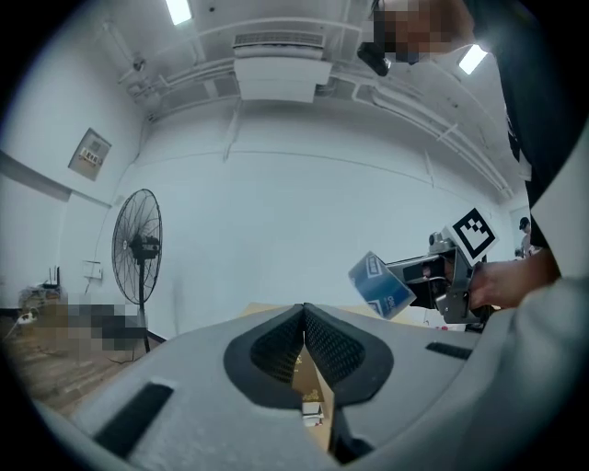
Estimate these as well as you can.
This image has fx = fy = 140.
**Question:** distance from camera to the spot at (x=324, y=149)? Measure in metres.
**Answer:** approximately 1.32 metres

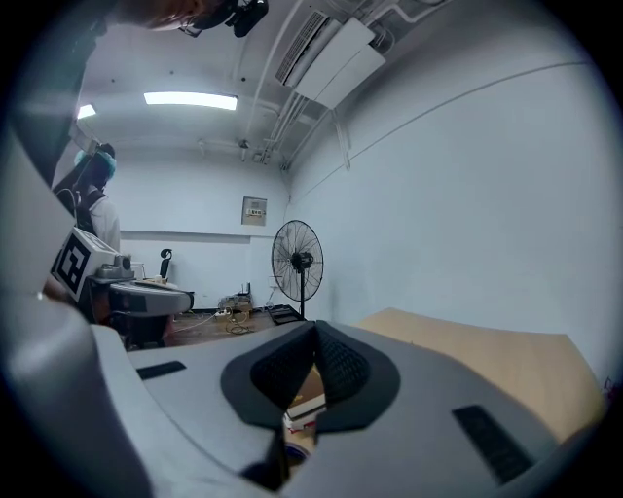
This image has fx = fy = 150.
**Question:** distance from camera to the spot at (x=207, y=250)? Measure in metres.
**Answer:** approximately 2.25 metres

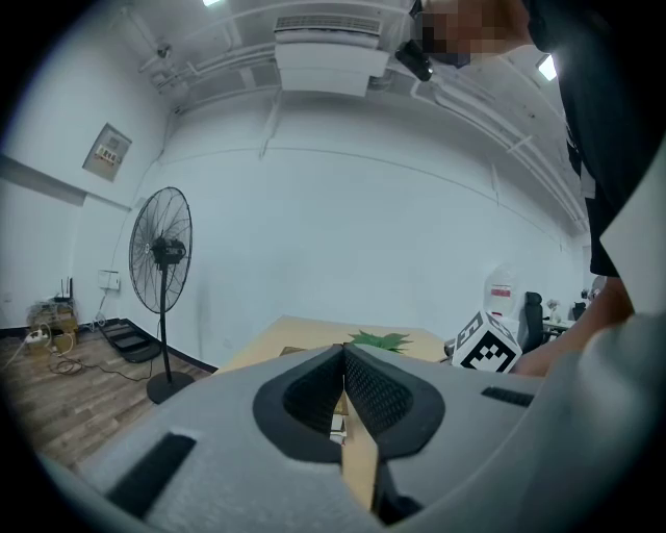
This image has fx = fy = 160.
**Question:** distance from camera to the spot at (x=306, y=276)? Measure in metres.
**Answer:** approximately 1.14 metres

